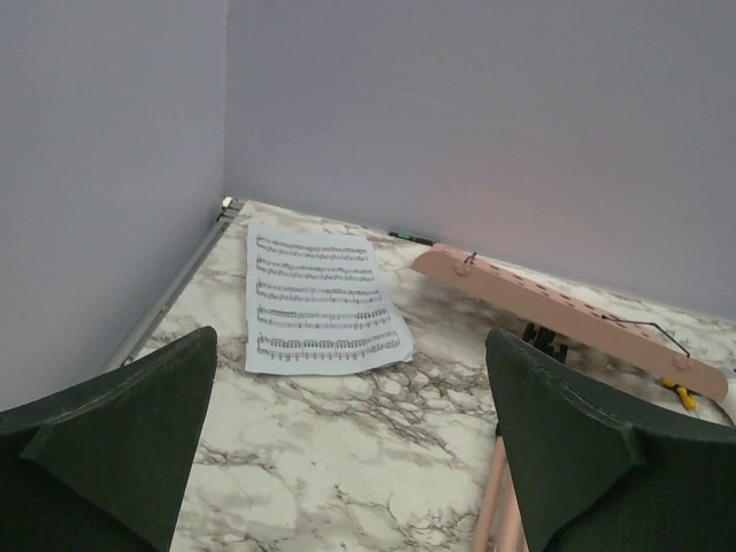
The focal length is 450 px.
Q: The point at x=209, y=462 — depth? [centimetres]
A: 42.7cm.
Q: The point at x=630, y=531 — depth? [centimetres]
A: 7.0cm.
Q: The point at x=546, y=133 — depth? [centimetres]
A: 71.3cm.
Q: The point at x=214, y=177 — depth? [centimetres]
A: 74.7cm.
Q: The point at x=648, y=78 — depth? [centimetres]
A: 65.4cm.
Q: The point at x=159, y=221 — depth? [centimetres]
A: 57.2cm.
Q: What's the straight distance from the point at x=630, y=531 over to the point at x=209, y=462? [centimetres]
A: 42.8cm.
